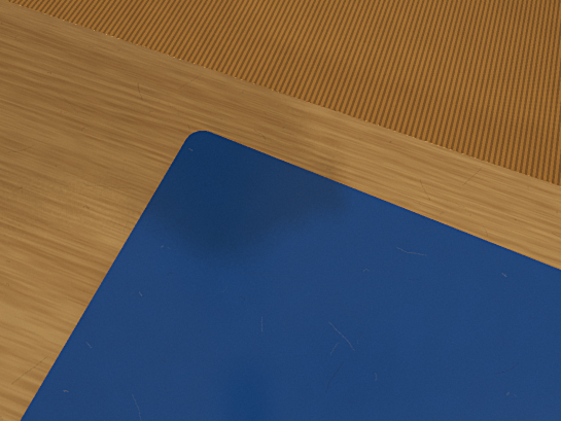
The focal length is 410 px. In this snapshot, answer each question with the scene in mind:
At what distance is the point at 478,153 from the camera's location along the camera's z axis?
1.20 m

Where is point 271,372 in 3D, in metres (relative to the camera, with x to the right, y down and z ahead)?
(-0.005, 0.087, 0.218)

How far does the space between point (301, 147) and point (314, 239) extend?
6.5cm

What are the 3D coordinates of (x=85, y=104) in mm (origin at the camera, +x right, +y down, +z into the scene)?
(-131, -71, 276)

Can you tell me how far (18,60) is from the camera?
0.29 meters

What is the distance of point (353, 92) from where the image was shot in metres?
1.26

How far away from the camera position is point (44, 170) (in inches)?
10.04

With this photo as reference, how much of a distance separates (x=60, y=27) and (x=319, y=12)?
1.23m

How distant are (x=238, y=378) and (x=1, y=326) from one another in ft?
0.43

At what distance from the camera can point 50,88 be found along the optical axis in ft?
0.92

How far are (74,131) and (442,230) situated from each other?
0.800ft

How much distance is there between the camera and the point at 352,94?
1.25 metres

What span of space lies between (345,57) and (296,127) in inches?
44.37

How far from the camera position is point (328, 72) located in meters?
1.28

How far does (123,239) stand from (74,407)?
0.300ft

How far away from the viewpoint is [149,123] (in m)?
0.28

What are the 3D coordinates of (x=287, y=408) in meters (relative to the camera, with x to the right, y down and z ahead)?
(0.004, 0.103, 0.211)

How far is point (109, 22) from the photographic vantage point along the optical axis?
1.29m
